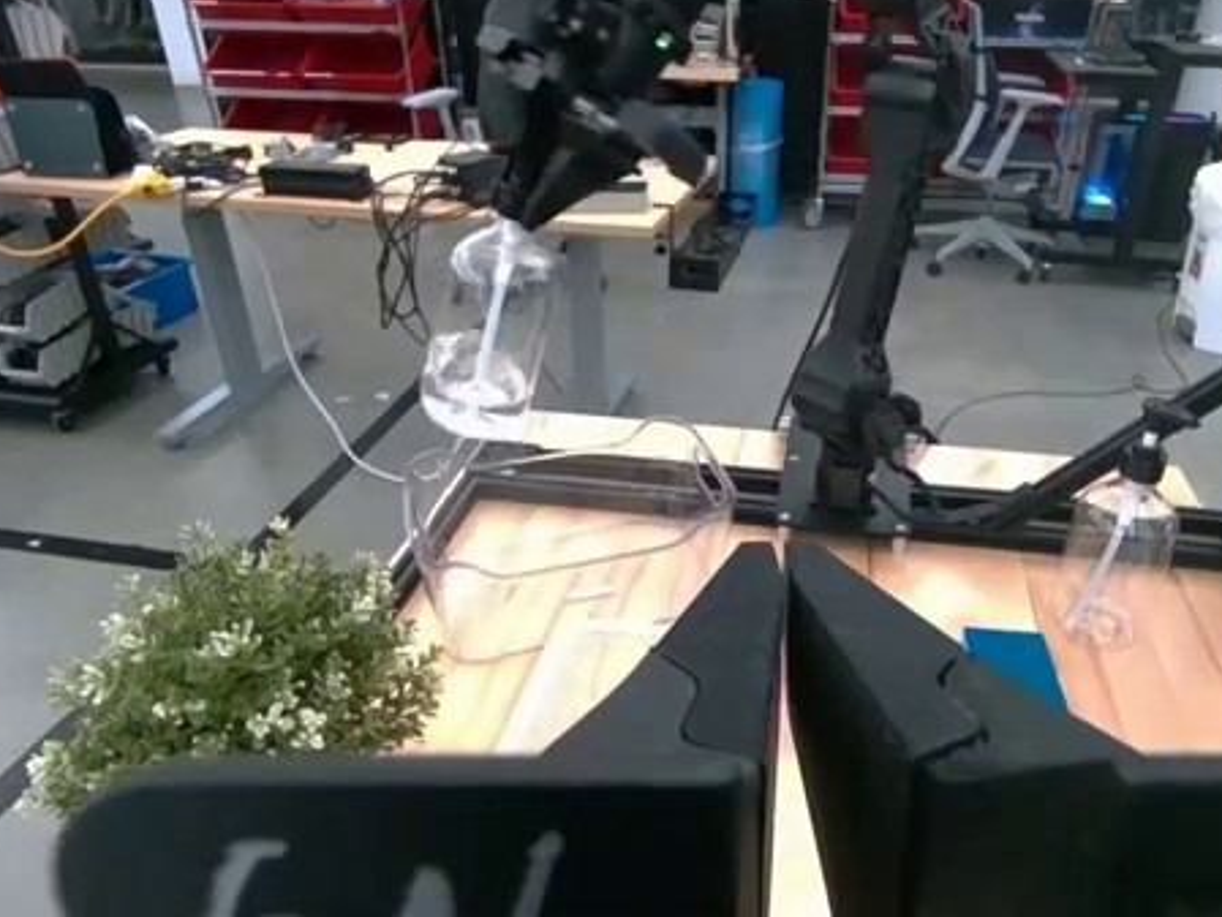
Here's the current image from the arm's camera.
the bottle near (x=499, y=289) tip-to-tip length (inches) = 5.7
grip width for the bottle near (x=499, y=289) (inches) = 3.0
